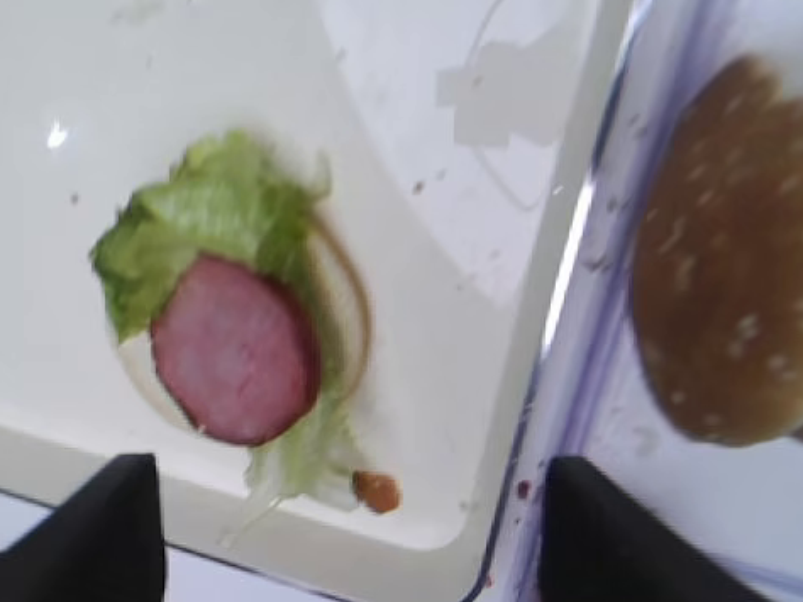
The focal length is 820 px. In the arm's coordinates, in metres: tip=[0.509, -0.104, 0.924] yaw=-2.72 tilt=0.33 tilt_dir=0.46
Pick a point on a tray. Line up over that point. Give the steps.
Tray: pixel (19, 66)
Spot straight below the gripper: (510, 224)
Error right in the picture ≈ -0.163 m
Error up in the picture ≈ 0.039 m
Picture right, in the arm's axes = (cos(yaw), sin(yaw)) = (cos(-2.72), sin(-2.72)) = (-0.912, -0.409)
Picture up, in the arm's axes = (-sin(yaw), cos(yaw)) = (0.409, -0.912)
Move = error right × picture right + error up × picture up = -0.163 × (-0.912, -0.409) + 0.039 × (0.409, -0.912) = (0.165, 0.031) m
Target = tip + move = (0.509, -0.104) + (0.165, 0.031) = (0.674, -0.073) m
Distance to move = √(0.165² + 0.031²) = 0.168 m
Lined up to begin with (within 0.02 m)? 0.168 ≥ 0.02, so no
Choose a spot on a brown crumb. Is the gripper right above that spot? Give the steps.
Brown crumb: pixel (373, 487)
Spot straight below the gripper: (510, 224)
Error right in the picture ≈ -0.040 m
Error up in the picture ≈ -0.102 m
Picture right, in the arm's axes = (cos(yaw), sin(yaw)) = (cos(-2.72), sin(-2.72)) = (-0.912, -0.409)
Picture up, in the arm's axes = (-sin(yaw), cos(yaw)) = (0.409, -0.912)
Move = error right × picture right + error up × picture up = -0.040 × (-0.912, -0.409) + (-0.102) × (0.409, -0.912) = (-0.005, 0.109) m
Target = tip + move = (0.509, -0.104) + (-0.005, 0.109) = (0.504, 0.005) m
Distance to move = √((-0.005)² + 0.109²) = 0.109 m
Lined up (within 0.02 m)? 0.109 ≥ 0.02, so no
